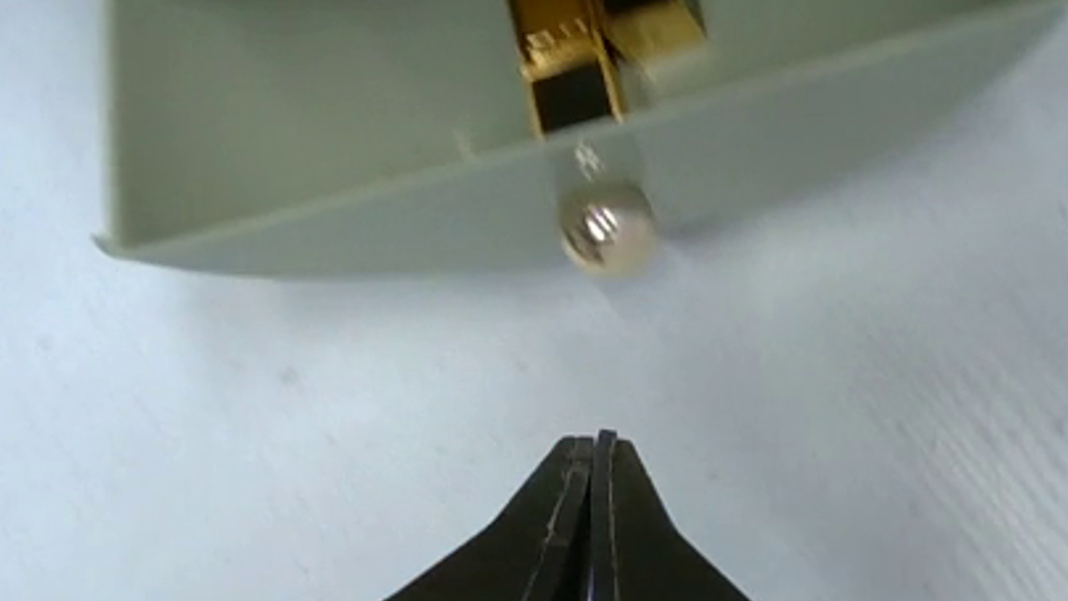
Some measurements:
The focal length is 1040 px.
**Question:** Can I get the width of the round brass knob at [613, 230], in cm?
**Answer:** I'd say 2.2cm.

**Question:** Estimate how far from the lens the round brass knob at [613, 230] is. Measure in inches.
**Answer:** About 9.5in from the camera.

